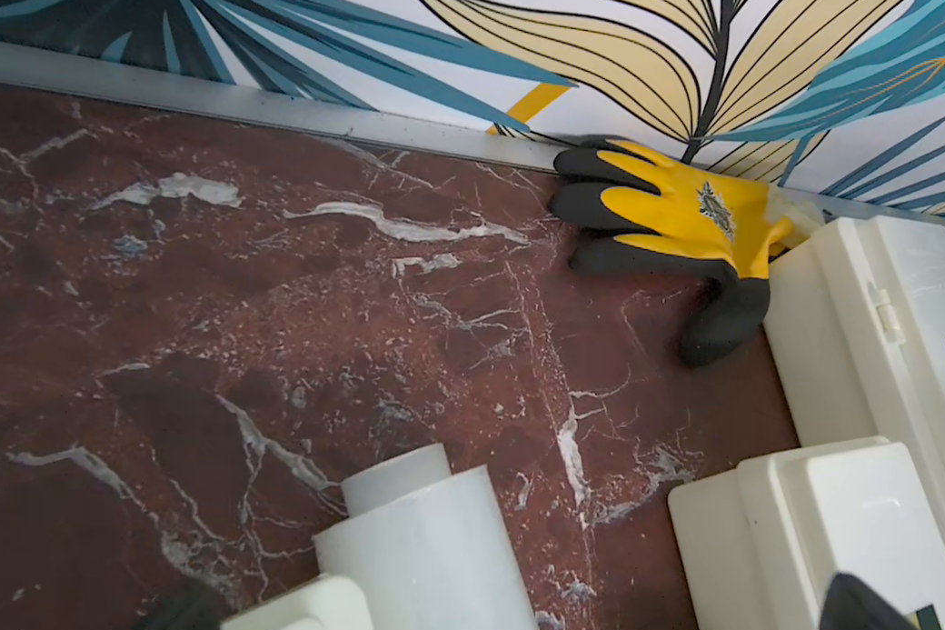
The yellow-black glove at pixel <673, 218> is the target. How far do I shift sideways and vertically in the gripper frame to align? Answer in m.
Right: 0.099 m / down: 0.065 m.
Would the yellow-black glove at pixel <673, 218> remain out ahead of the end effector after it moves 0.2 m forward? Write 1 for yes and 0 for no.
1
